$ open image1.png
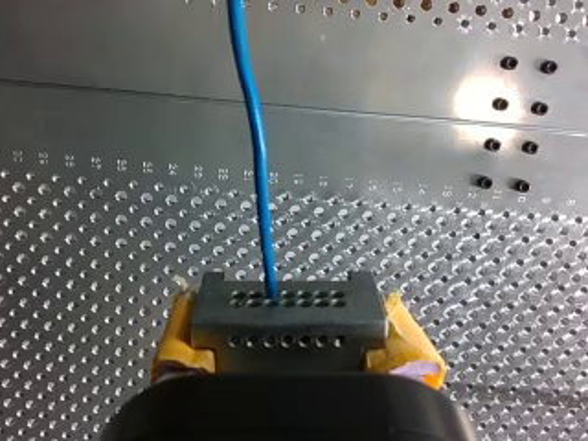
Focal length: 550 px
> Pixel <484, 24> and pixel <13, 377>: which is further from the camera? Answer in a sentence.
Between pixel <484, 24> and pixel <13, 377>, the greater distance from the camera belongs to pixel <13, 377>.
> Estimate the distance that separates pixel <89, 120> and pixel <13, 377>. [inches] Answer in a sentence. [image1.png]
The segment joining pixel <89, 120> and pixel <13, 377> has a length of 10 inches.
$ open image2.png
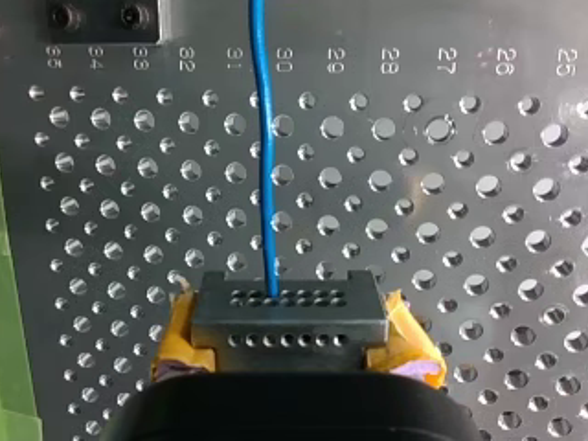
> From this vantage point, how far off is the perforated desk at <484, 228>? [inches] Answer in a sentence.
By my estimate, the perforated desk at <484, 228> is 9 inches from the camera.
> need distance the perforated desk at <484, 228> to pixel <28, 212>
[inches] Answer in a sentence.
The actual distance between the perforated desk at <484, 228> and pixel <28, 212> is close to 8 inches.
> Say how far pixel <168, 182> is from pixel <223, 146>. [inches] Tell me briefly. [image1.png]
distance from pixel <168, 182> to pixel <223, 146> is roughly 2 inches
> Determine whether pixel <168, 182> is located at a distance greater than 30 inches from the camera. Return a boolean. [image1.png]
False
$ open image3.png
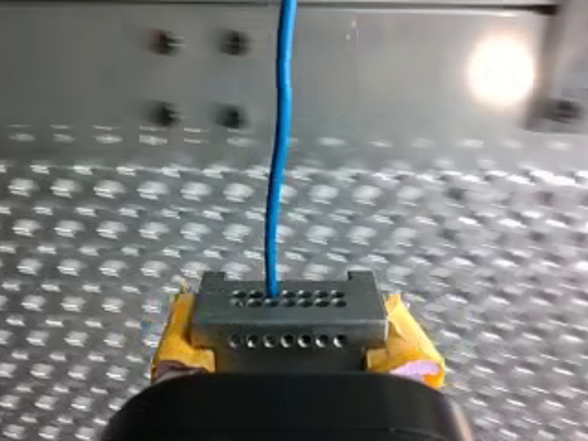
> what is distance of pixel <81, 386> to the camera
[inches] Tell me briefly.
The picture puts pixel <81, 386> at a depth of 11 inches.
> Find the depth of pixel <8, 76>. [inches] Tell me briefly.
Pixel <8, 76> has a depth from the camera of 9 inches.
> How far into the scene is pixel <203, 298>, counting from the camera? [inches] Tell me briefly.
By my estimate, pixel <203, 298> is 5 inches from the camera.
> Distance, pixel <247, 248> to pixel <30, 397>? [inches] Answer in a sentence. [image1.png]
The vector from pixel <247, 248> to pixel <30, 397> has a length of 10 inches.
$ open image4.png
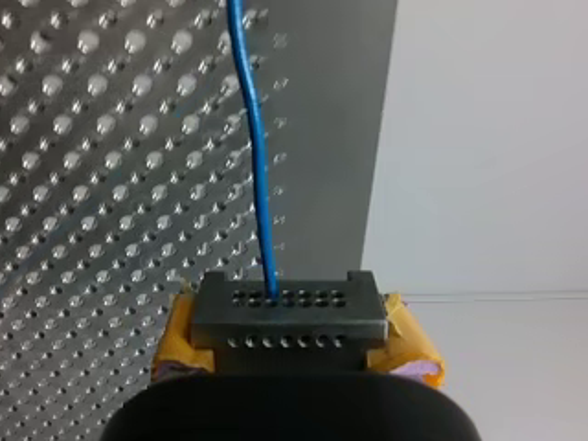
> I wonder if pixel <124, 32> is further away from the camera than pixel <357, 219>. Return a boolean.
False
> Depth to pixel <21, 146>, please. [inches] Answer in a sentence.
The distance from the camera to pixel <21, 146> comes out to 10 inches.
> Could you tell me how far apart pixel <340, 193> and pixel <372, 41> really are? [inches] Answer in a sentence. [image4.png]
In the real scene, pixel <340, 193> and pixel <372, 41> are separated by 3 inches, point to point.
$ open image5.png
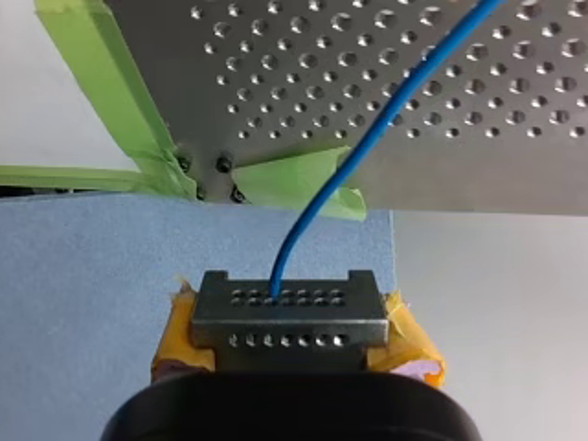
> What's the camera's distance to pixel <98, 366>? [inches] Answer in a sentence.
The distance from the camera to pixel <98, 366> comes out to 23 inches.
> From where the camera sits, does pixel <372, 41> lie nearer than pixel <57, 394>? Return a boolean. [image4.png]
True
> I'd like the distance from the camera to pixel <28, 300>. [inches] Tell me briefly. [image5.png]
Measured from the camera, pixel <28, 300> is 20 inches away.
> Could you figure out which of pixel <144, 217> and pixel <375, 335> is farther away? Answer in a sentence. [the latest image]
Comparing pixel <375, 335> and pixel <144, 217>, the more distant object is pixel <144, 217>.
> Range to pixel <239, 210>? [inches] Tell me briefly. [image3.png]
Measured from the camera, pixel <239, 210> is 10 inches away.
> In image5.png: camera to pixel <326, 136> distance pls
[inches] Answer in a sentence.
The estimated depth of pixel <326, 136> from the camera is 13 inches.
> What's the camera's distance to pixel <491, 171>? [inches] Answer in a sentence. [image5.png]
Relative to the camera, pixel <491, 171> sits at a depth of 13 inches.
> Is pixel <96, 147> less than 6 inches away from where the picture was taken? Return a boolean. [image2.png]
False
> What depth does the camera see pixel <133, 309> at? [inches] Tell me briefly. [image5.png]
In camera coordinates, pixel <133, 309> has a depth of 20 inches.
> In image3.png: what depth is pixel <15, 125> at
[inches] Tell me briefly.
The picture puts pixel <15, 125> at a depth of 10 inches.
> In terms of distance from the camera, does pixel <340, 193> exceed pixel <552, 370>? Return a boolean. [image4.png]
False
